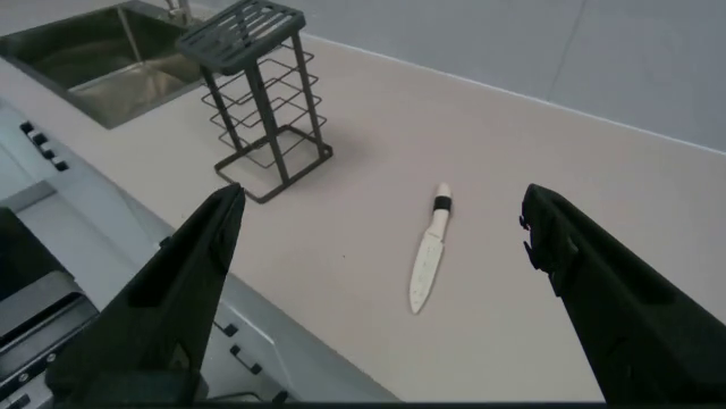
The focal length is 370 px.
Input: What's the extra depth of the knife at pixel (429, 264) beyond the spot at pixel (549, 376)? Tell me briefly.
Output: Something like 81 millimeters.
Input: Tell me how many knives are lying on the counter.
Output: There is one knife on the counter.
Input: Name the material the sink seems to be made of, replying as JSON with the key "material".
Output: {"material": "metal"}
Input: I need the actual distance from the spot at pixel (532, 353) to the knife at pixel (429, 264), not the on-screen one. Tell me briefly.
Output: Just about 136 millimeters.
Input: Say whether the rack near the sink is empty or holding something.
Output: Empty
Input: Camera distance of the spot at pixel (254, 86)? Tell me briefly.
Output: The spot at pixel (254, 86) sits about 412 millimeters away.
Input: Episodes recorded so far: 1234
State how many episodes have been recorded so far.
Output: 1234 episodes
